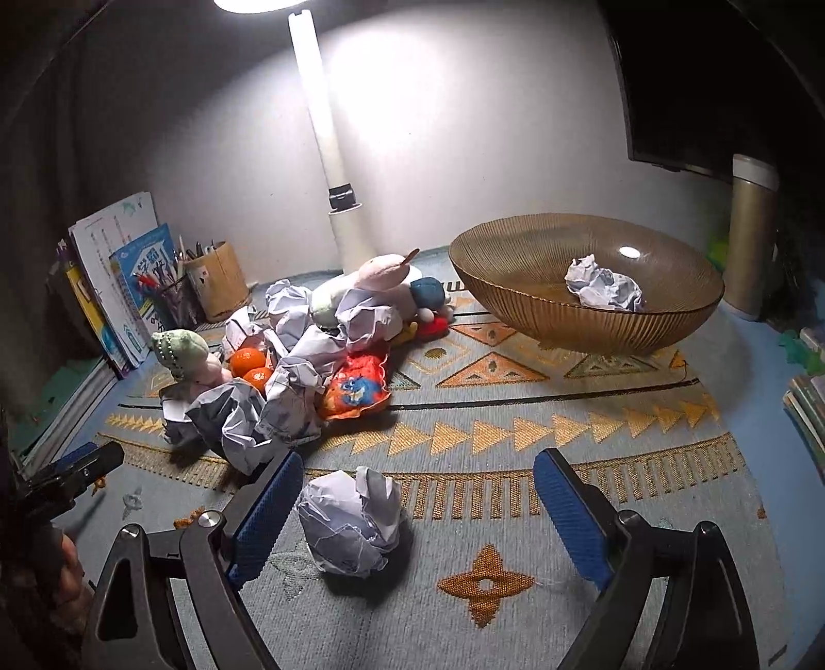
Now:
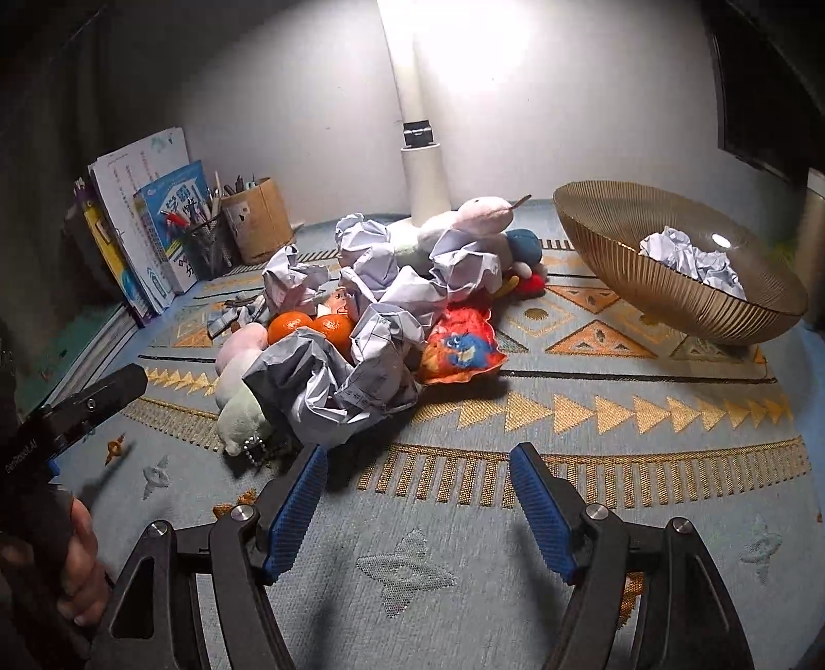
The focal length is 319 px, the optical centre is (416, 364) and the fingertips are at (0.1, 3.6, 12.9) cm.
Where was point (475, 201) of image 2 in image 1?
[370, 261]
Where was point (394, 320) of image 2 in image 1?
[293, 371]
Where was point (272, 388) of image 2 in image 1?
[208, 422]
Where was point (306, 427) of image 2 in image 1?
[231, 452]
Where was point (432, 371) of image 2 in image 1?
[330, 409]
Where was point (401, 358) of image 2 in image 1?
[305, 400]
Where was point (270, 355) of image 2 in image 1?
[204, 397]
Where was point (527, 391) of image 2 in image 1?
[412, 421]
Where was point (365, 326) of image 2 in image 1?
[272, 375]
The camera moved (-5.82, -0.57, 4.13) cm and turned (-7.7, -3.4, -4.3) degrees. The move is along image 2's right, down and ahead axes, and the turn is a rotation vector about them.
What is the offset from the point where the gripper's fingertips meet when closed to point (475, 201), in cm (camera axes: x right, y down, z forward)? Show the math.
Same point in image 1: (370, 261)
Lens distortion: too large to triangulate
Estimated depth ≈ 20.6 cm
Right of the camera ≈ 4.3 cm
Down from the camera ≈ -11.8 cm
From the fingertips = (right, down, depth) − fingertips = (4.3, -11.8, 20.6) − (0.1, 3.6, 12.9) = (4.2, -15.4, 7.7) cm
Between the fingers? no
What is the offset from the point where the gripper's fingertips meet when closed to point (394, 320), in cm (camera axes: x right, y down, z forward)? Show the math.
Same point in image 1: (293, 371)
Lens distortion: too large to triangulate
Estimated depth ≈ 15.8 cm
Right of the camera = (x − centre x) × depth ÷ focal length = (394 − 416) × 15.8 ÷ 319 = -1.1 cm
Down from the camera = (y − centre y) × depth ÷ focal length = (320 − 364) × 15.8 ÷ 319 = -2.2 cm
From the fingertips = (right, down, depth) − fingertips = (-1.1, -2.2, 15.8) − (0.1, 3.6, 12.9) = (-1.2, -5.8, 2.9) cm
Between the fingers? no
